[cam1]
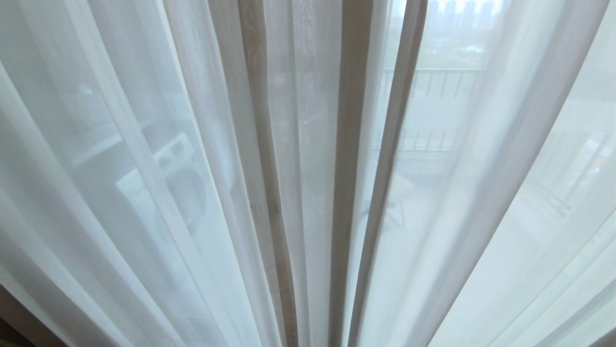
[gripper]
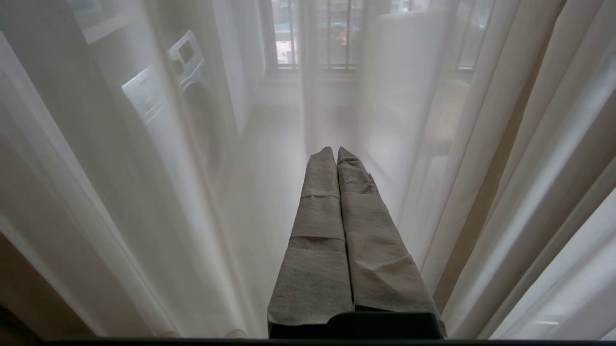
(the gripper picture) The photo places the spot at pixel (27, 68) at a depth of 0.508 m.
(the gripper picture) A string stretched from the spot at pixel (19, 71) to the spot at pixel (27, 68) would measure 0.013 m.
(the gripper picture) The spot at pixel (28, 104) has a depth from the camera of 0.521 m.
